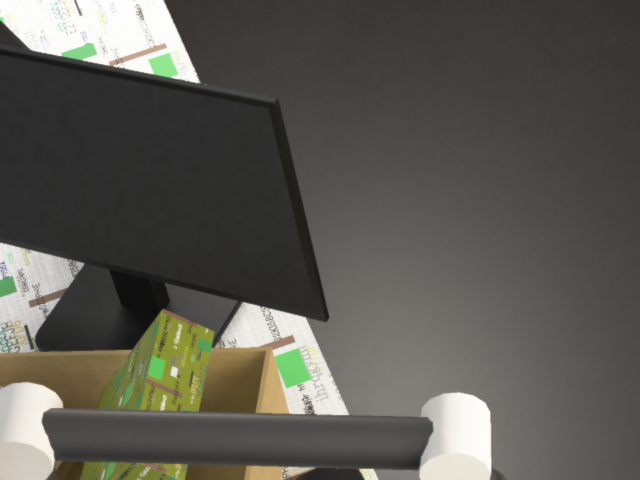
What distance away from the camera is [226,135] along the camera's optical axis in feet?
6.755

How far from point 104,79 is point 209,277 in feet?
0.959

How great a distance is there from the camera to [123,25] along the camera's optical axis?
2799mm

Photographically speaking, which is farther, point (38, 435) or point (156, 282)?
point (156, 282)

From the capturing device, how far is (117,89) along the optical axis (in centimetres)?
208.3

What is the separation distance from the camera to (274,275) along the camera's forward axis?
2.199 metres

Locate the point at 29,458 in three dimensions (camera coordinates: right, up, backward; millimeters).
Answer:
(-248, -187, -1697)

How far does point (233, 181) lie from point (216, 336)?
291mm

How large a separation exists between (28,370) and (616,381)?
1.134 m

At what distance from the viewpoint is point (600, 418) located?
3004 millimetres

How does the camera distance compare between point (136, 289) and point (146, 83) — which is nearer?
point (146, 83)

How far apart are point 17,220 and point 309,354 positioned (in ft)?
1.248

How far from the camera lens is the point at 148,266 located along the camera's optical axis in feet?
7.529

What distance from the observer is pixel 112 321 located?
2.384 m

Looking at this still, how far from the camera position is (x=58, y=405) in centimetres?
173.5

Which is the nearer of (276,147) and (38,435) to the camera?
(38,435)

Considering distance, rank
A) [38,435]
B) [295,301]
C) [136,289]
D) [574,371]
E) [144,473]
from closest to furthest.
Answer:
[38,435] → [144,473] → [295,301] → [136,289] → [574,371]

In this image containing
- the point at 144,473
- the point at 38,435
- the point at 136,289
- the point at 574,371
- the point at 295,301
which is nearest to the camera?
the point at 38,435

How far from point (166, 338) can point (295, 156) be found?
4.940 feet

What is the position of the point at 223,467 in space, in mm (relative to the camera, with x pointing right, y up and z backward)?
(-107, -253, -2208)

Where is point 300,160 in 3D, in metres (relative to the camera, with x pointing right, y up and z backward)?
(-0.034, 0.141, -3.514)

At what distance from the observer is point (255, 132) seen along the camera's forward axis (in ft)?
6.676

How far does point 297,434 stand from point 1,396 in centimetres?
26.2
